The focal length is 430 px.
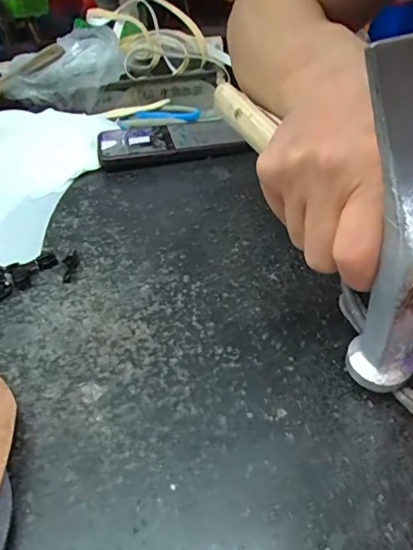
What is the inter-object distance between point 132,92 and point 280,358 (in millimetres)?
452

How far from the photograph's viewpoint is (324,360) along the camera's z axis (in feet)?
0.743

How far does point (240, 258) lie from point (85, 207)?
0.154 metres

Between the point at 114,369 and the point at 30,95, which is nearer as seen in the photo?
the point at 114,369

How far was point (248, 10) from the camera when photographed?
331 mm

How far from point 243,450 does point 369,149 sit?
0.136 meters

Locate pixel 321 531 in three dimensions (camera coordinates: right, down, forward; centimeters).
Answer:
(4.3, 9.7, 16.3)

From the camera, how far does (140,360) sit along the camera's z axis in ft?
0.775

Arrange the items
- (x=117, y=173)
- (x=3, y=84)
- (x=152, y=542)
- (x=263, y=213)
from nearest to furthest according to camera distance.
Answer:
(x=152, y=542)
(x=263, y=213)
(x=117, y=173)
(x=3, y=84)

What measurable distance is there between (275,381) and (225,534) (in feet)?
0.247

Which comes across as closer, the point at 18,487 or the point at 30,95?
the point at 18,487

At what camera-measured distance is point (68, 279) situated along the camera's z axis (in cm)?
29.5

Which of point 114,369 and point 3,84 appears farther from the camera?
point 3,84

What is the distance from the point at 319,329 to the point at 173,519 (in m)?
0.126

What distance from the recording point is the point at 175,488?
18.0cm

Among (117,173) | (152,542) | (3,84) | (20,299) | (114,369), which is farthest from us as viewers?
(3,84)

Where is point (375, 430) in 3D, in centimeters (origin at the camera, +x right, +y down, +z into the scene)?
(7.6, 7.0, 19.5)

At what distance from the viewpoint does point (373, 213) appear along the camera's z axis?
162mm

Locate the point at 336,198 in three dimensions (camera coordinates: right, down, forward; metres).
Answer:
(0.053, -0.031, 0.175)

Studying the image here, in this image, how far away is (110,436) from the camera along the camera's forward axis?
0.202 m

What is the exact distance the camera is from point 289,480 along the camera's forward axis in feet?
0.585

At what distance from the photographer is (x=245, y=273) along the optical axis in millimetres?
289

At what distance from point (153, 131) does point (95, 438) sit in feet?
1.138
